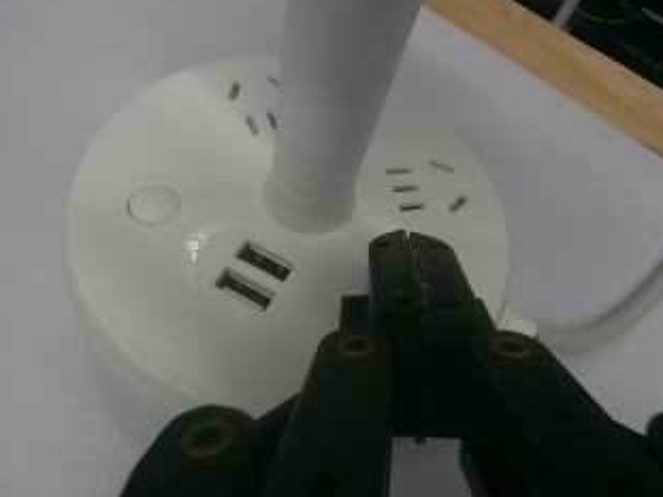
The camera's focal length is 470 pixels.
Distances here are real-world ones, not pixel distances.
> Work out how far point (491, 421) is from point (521, 318).
0.067 m.
> Give me the depth of point (491, 421).
0.065 m.
> Find the real distance, not the image one, between point (316, 374) and point (288, 323).
0.040 m.
